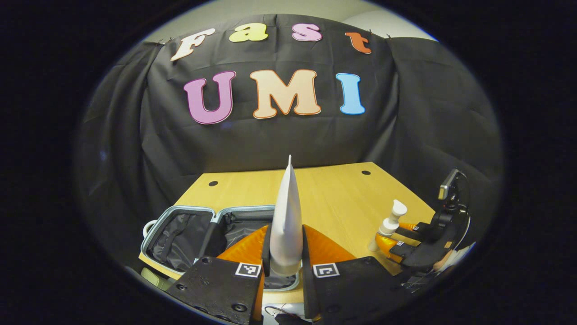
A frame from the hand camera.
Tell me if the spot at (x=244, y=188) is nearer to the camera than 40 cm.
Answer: no
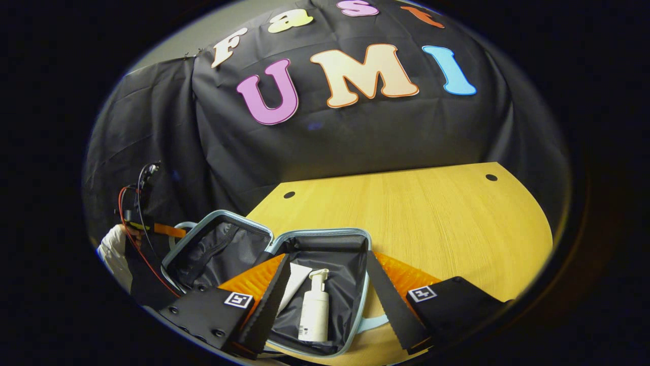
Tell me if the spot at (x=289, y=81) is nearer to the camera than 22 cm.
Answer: no
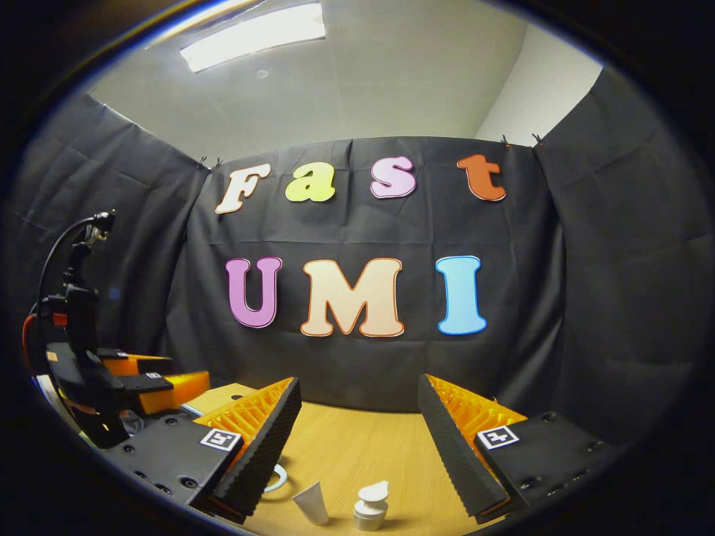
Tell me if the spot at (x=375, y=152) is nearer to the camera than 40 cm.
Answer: no
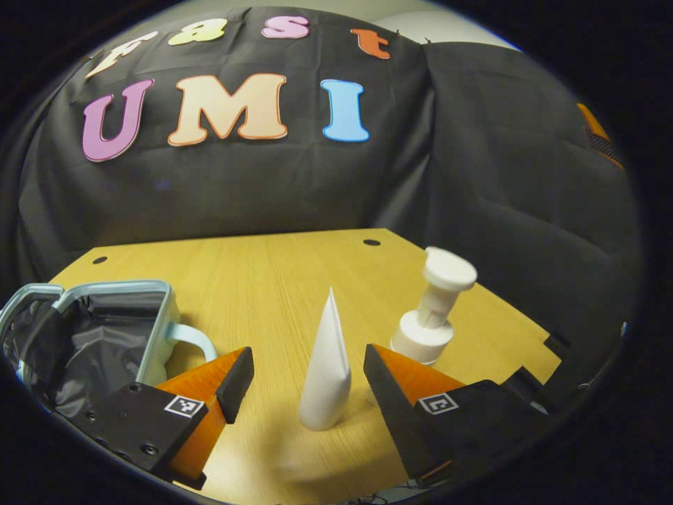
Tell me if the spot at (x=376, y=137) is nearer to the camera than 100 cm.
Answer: yes
